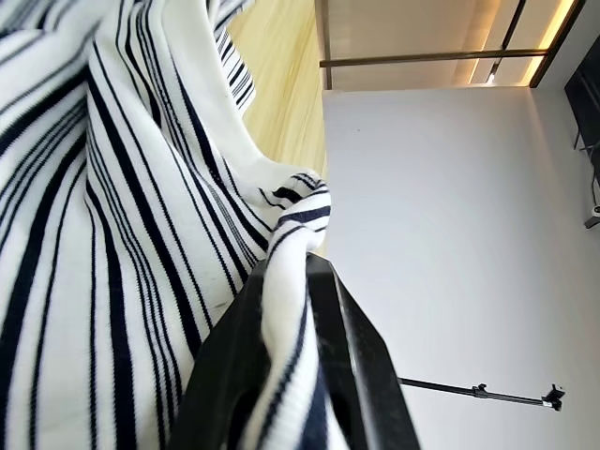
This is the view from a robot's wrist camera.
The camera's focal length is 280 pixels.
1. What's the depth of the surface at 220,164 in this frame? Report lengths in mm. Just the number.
115
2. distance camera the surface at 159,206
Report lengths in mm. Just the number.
95
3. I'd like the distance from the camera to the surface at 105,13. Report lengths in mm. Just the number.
106
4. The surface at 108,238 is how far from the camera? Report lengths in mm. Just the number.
96
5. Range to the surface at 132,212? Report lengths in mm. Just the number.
95
